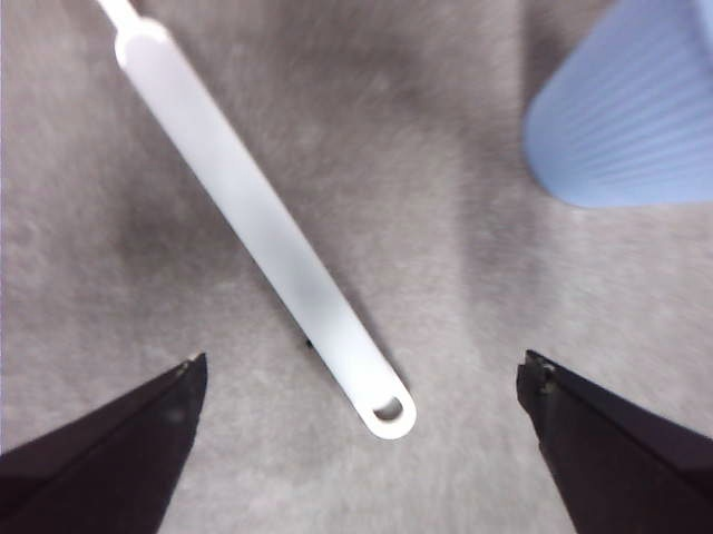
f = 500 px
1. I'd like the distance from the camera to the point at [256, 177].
About 7.0 inches.
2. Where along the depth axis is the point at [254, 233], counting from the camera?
About 7.0 inches.
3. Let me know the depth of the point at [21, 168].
About 7.2 inches.
